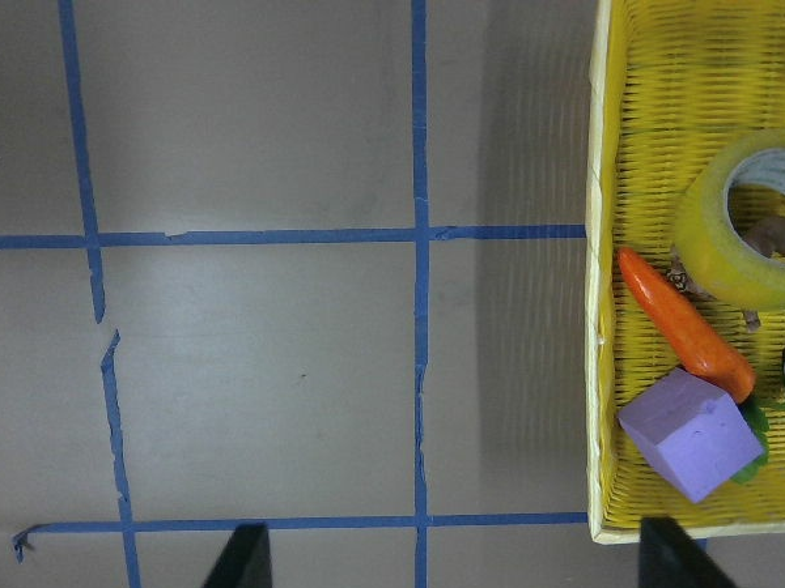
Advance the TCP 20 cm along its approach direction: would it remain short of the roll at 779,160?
yes

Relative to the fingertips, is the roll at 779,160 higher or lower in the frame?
In the frame, the roll at 779,160 appears higher than the fingertips.

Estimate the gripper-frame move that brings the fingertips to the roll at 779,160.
In the gripper frame, the offset from the fingertips to the roll at 779,160 is 22.9 cm right, 13.4 cm up and 25.0 cm forward.

